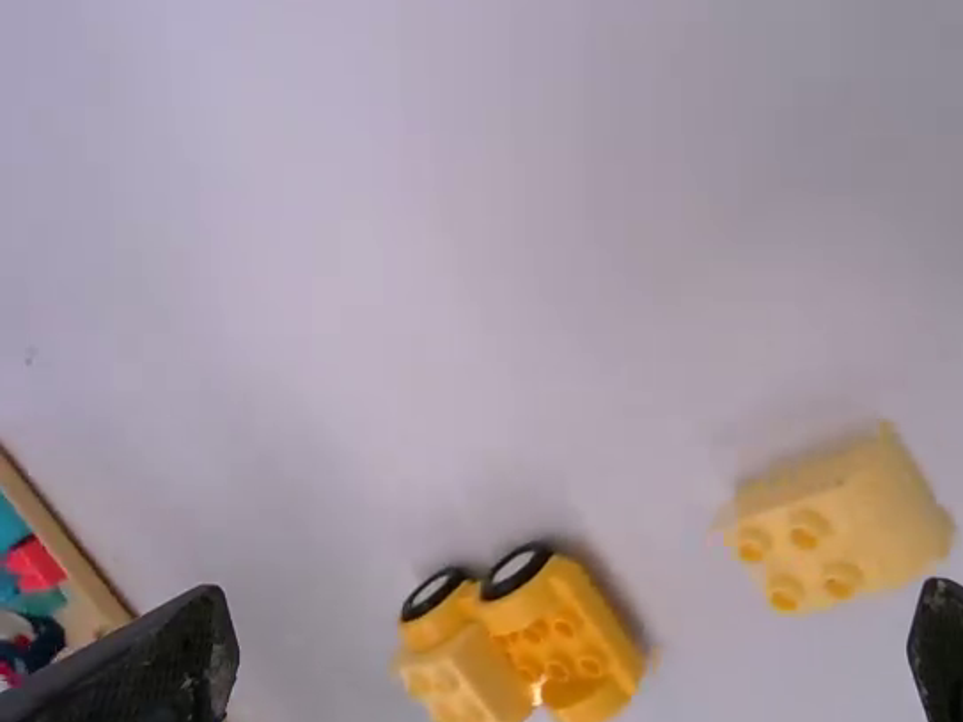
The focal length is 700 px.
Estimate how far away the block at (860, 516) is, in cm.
17.3
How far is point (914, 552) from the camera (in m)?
0.166
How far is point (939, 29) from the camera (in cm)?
13.4
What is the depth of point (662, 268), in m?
0.183
